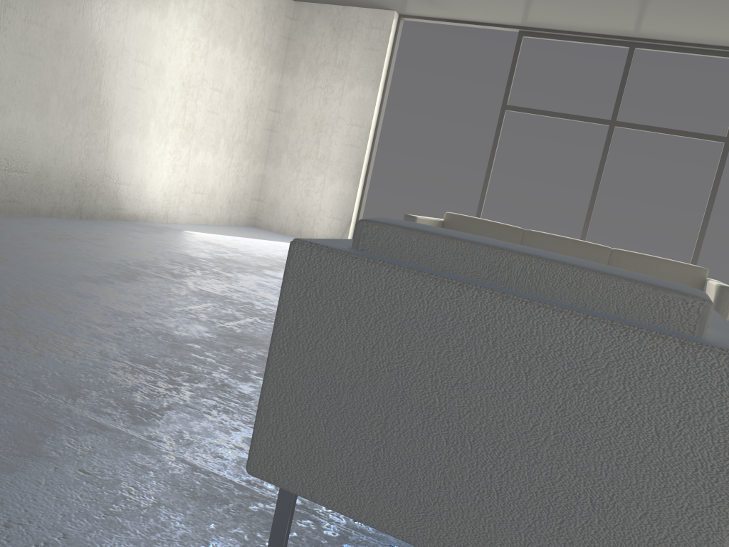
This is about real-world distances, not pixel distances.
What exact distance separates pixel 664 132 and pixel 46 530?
19.1 feet

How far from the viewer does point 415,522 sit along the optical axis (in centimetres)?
102

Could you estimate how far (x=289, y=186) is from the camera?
6.97 meters

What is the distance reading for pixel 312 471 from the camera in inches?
42.7

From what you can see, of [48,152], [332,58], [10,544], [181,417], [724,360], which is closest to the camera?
[724,360]

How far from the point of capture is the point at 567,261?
992 millimetres

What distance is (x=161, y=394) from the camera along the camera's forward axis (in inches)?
71.8

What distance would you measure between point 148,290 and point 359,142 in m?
3.98

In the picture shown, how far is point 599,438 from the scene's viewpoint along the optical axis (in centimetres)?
90

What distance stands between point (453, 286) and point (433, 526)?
0.38 metres

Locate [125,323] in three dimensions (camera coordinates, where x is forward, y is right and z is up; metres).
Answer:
(2.44, -0.92, -0.19)

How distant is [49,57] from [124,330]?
2940 mm

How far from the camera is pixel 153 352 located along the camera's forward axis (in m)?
2.17

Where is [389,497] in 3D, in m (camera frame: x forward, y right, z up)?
(1.03, 0.04, -0.37)

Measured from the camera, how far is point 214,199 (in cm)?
643

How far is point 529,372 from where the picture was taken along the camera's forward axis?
935mm

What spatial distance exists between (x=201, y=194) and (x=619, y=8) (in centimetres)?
406

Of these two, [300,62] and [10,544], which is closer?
[10,544]

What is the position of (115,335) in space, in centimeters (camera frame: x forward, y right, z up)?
(228, -90, -22)

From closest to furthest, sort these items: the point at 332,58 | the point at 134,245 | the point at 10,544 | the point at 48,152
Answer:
the point at 10,544 → the point at 134,245 → the point at 48,152 → the point at 332,58

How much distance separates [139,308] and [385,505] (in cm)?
195

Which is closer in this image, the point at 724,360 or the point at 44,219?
the point at 724,360

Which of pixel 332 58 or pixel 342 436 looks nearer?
pixel 342 436
